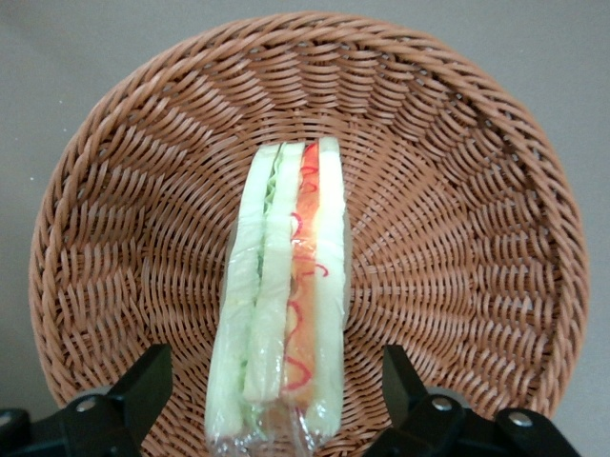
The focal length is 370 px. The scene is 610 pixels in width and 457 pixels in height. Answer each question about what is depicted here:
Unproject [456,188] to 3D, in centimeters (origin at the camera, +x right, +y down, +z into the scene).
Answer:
(9.2, -2.8, 22.9)

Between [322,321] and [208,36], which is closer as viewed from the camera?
[322,321]

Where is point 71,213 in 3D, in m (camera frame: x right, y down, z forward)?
(-0.124, -0.010, 0.193)

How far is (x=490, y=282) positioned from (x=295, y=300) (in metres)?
0.147

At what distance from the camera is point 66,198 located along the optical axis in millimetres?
187

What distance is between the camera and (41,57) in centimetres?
23.0

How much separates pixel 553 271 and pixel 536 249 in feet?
0.045

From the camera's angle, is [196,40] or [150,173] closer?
[196,40]

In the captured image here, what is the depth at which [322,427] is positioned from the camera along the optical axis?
12.3 cm

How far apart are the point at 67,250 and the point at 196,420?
132 millimetres

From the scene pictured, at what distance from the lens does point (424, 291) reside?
0.757 ft

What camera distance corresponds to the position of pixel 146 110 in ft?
0.611

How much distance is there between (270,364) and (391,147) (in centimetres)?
15.2

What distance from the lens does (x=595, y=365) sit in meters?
0.260

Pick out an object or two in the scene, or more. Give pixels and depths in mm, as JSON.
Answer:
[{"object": "basket", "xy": [457, 190], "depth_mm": 228}]

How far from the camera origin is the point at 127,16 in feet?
0.749

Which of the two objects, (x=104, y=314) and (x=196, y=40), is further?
(x=104, y=314)

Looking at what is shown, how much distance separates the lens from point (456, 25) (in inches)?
9.16
